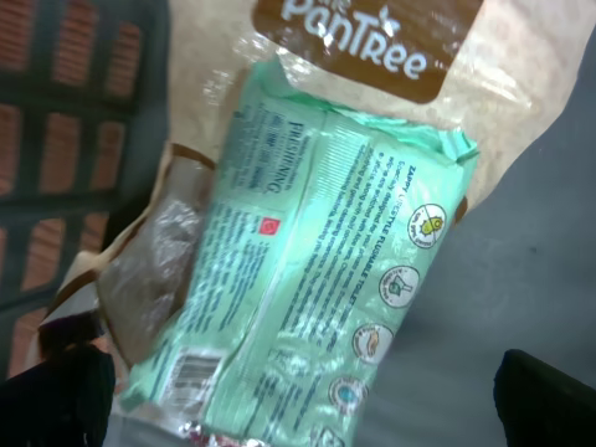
- By how much, and which way, is the packet at <343, 179> off to the side of the gripper?
- Roughly 13mm right.
- Using the camera on my hand, how far up or down is the packet at <343, 179> from where I point?
- A correction of 35mm up.
- How far must I push the gripper forward so the fingertips line up with the packet at <343, 179>?
- Looks like 33mm.
